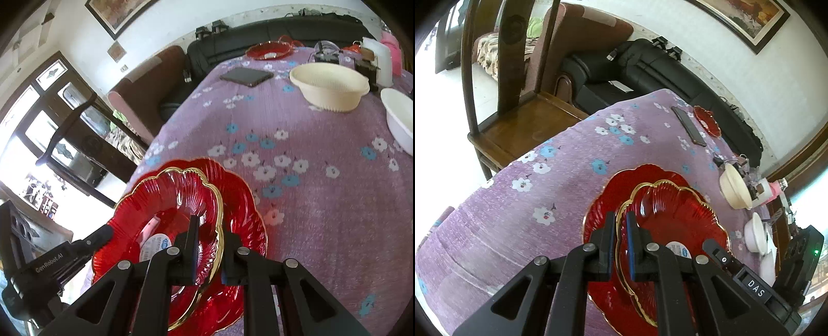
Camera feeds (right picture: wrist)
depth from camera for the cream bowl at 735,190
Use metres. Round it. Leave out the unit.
0.30

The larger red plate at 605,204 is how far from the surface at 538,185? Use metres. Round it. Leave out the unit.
0.07

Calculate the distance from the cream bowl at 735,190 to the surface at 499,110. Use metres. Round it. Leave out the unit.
0.79

